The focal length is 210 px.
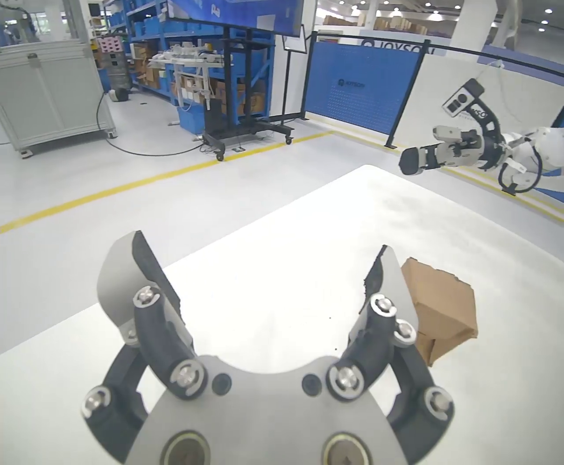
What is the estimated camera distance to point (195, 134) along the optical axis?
253.8 centimetres

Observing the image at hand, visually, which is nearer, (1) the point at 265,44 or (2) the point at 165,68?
(1) the point at 265,44

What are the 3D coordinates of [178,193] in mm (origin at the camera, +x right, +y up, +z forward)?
(-680, 319, 1572)

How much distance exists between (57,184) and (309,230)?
2.151 metres

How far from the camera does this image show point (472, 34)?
8.298 feet

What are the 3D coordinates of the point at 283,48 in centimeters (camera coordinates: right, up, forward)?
(15.6, 213.5, 229.0)

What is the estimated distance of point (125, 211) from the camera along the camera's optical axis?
4.506 feet

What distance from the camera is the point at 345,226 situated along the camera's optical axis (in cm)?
44.5

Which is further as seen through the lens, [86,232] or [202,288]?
[86,232]

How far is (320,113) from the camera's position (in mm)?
3261

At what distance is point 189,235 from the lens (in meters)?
1.246

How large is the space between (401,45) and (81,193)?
11.584 ft

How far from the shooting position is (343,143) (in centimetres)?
272.8

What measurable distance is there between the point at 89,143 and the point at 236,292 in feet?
9.685

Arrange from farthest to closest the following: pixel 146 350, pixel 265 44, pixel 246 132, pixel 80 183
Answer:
1. pixel 246 132
2. pixel 265 44
3. pixel 80 183
4. pixel 146 350

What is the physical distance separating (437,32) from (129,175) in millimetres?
4863

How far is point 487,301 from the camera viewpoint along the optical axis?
333 millimetres

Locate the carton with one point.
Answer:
[445,308]
